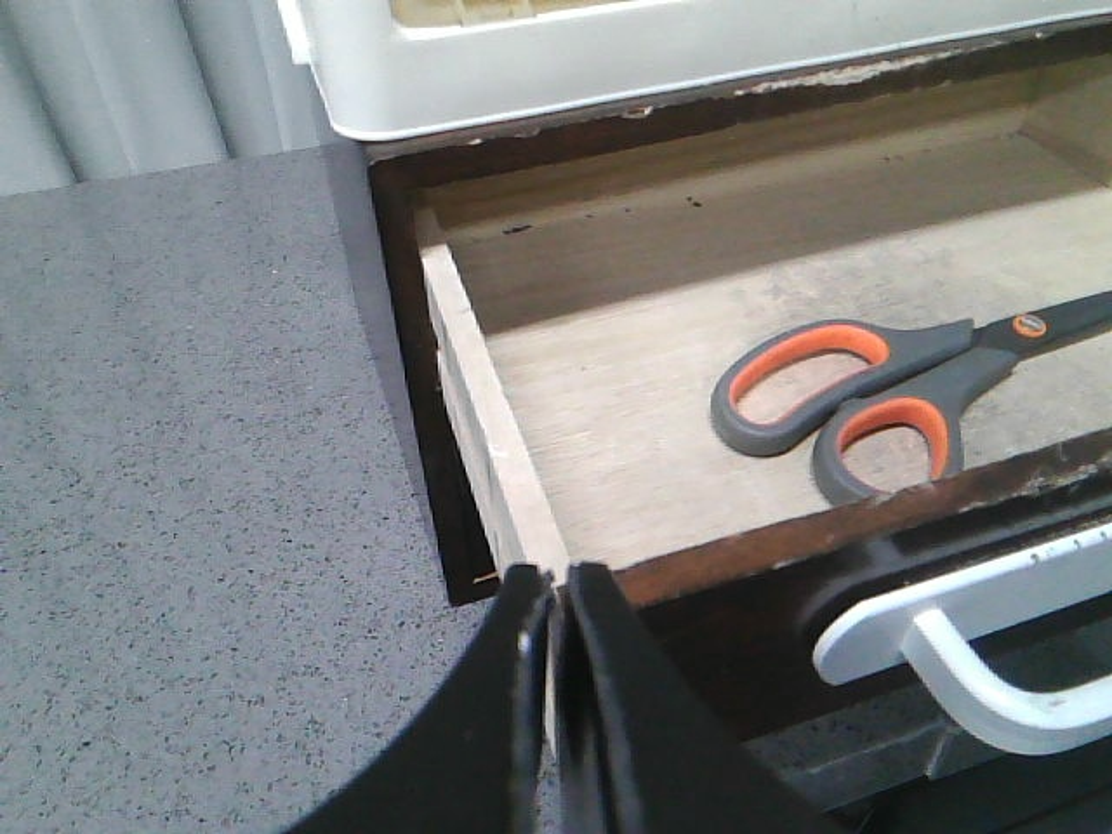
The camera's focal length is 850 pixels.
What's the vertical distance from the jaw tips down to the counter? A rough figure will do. 9 inches
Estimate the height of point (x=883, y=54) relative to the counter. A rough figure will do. 8 inches
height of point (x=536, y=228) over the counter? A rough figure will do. 5 inches
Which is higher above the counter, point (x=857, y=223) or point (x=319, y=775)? point (x=857, y=223)
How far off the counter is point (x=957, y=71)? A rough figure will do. 8 inches
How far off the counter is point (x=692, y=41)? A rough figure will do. 9 inches
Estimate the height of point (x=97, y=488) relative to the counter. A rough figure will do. 0 inches
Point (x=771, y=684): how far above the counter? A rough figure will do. 6 inches
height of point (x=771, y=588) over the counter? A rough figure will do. 7 inches
